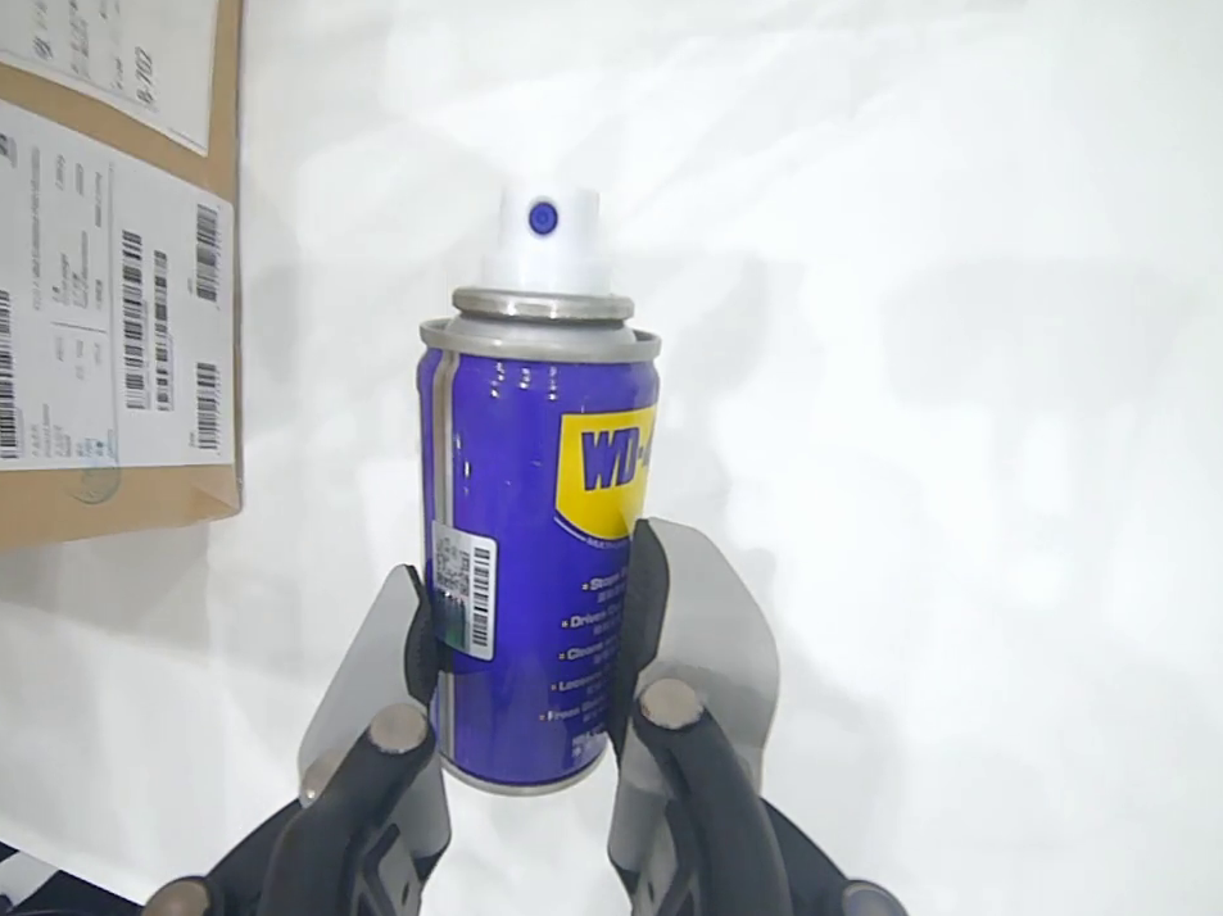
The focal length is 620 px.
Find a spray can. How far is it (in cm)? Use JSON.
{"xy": [534, 384], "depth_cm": 9.2}
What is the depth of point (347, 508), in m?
0.254
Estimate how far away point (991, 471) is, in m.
0.185
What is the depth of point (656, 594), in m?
0.104
